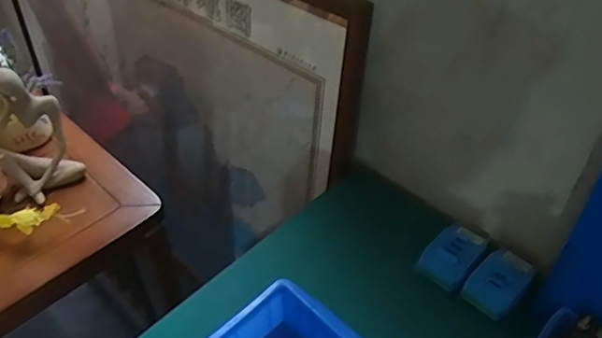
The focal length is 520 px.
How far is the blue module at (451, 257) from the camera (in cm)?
74.9
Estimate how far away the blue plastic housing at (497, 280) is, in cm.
72.0
